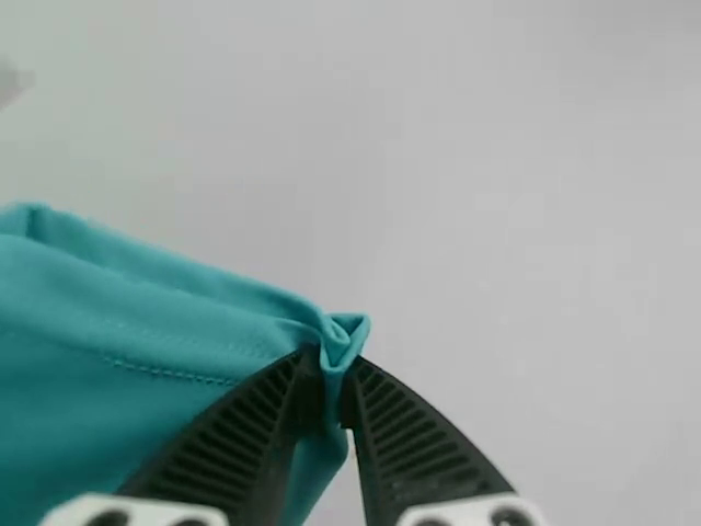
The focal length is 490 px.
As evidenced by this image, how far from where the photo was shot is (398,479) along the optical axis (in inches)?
3.30

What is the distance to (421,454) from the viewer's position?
89mm

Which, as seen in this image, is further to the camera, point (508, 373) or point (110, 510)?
point (508, 373)

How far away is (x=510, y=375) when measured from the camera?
32.3 cm

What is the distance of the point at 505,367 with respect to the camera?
324 mm

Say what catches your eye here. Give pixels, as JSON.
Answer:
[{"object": "shirt", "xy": [130, 363]}]

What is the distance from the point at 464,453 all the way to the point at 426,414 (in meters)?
0.013

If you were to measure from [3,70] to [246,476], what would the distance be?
0.393 metres

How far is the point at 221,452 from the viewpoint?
0.293 ft

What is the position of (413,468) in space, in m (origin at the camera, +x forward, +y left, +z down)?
(0.086, -0.009, 0.036)

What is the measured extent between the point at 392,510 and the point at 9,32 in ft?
1.414

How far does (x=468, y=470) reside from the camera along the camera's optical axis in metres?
0.085

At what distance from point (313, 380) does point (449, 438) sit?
42 millimetres

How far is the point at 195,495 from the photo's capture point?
80mm

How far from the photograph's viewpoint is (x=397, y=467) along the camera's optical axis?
0.087m

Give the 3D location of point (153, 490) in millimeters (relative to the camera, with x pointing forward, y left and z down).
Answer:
(80, 33, 36)

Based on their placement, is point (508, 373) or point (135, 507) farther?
point (508, 373)
